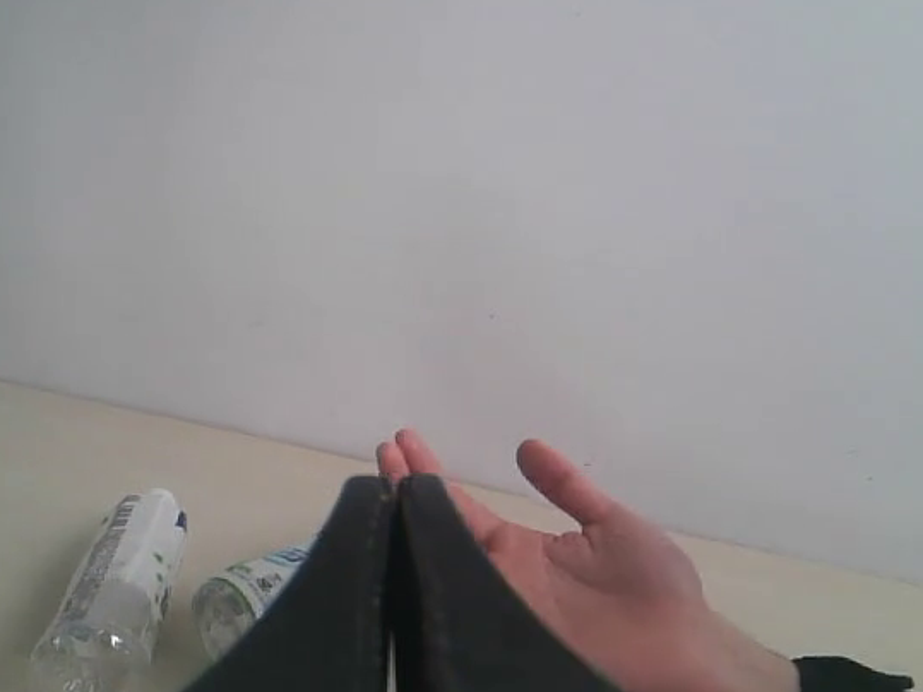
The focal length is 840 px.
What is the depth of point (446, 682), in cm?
6.9
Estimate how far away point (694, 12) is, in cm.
61.8
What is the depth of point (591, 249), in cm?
69.7
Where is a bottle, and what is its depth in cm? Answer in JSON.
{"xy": [89, 660], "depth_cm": 48.2}
